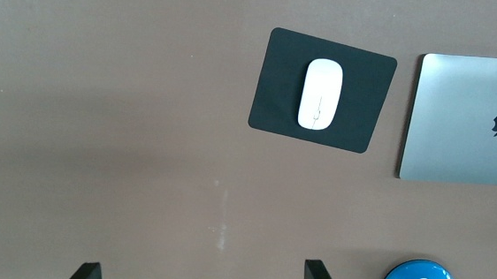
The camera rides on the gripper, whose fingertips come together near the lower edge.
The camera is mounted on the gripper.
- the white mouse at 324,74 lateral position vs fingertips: Right: 6.3 inches
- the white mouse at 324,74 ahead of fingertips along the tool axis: 14.7 inches
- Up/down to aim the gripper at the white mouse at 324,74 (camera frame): Up
